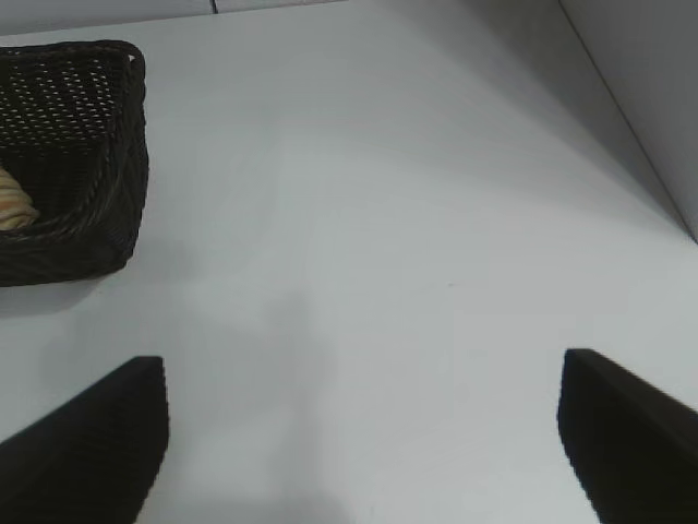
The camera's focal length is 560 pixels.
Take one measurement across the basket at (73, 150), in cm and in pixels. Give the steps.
Real size ≈ 18.5 cm
Opposite edges: (74, 43), (74, 278)
Size in pixels = 278 − 43 = 235 px
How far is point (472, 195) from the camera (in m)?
0.47
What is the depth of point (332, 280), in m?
0.42
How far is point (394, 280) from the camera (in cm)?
41.6
